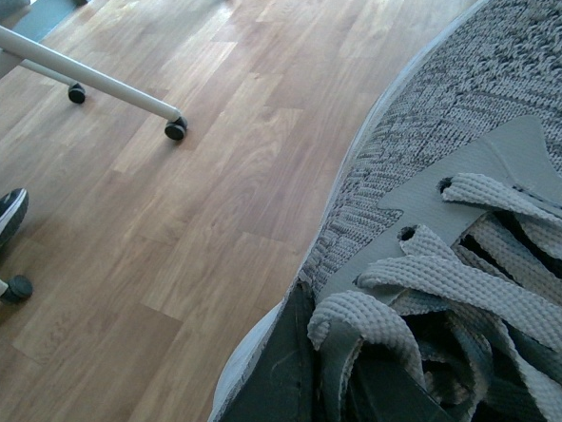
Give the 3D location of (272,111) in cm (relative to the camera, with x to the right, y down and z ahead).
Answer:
(-2.0, -23.1, 88.3)

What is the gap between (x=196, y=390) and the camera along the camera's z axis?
1.865 ft

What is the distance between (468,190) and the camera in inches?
3.25

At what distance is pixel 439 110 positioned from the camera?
0.104m

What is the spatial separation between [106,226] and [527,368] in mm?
873

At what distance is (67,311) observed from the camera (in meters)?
0.732

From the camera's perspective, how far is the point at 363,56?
904 mm

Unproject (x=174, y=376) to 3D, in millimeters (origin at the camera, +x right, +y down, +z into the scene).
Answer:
(-167, 260, 590)

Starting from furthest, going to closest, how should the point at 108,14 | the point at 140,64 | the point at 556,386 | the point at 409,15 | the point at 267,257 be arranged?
the point at 108,14, the point at 140,64, the point at 409,15, the point at 267,257, the point at 556,386

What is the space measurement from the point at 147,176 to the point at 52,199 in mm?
277

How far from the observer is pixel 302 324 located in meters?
0.074

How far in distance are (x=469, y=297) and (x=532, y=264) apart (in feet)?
0.065

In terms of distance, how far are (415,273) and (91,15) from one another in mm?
1917

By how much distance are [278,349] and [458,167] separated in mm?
59

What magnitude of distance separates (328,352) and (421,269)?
2.4cm

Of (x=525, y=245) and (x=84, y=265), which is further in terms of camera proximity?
(x=84, y=265)

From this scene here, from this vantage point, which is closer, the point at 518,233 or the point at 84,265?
the point at 518,233

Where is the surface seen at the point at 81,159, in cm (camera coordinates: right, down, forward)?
(-53.8, -14.0, 101.3)

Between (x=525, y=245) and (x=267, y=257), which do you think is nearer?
(x=525, y=245)

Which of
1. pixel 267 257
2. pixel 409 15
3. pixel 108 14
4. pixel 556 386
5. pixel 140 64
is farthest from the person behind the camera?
pixel 108 14

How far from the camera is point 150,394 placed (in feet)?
1.919

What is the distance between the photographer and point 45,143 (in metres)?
1.116

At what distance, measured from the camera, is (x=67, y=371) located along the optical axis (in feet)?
2.148
